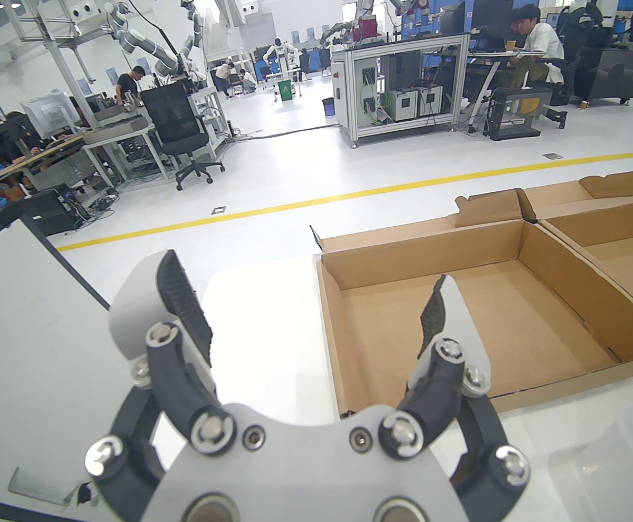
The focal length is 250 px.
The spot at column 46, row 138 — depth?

Roughly 106 in from the viewpoint.

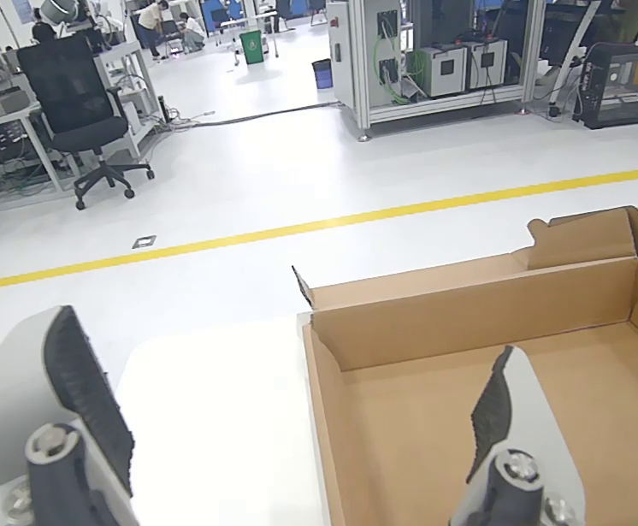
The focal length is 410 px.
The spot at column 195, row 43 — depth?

Roughly 245 in from the viewpoint.

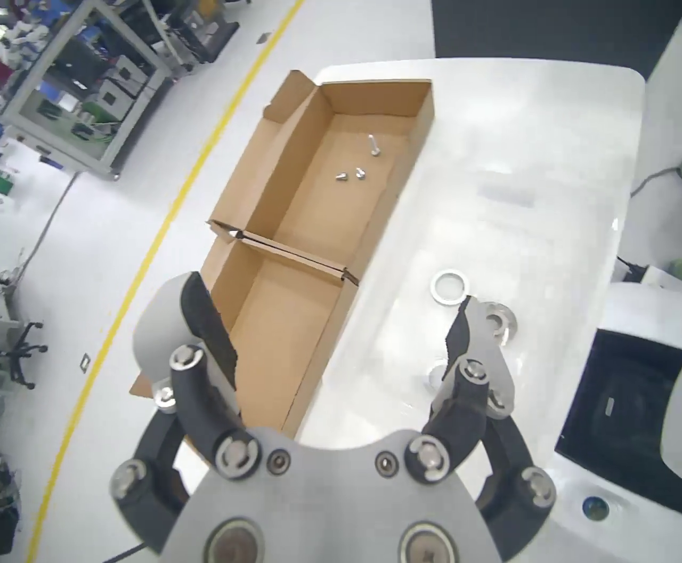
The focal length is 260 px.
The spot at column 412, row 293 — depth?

Roughly 14 in from the viewpoint.

